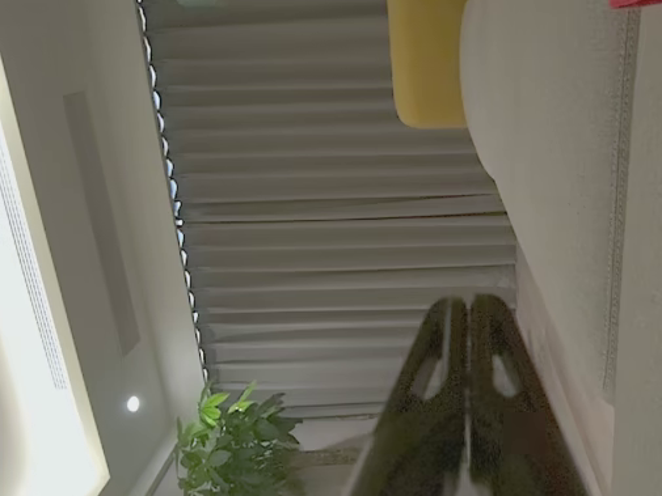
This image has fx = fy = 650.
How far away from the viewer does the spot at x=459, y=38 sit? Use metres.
2.63 metres.
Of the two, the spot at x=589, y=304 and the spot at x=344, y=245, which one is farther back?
The spot at x=344, y=245.
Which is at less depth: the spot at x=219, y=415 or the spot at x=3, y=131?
The spot at x=3, y=131.
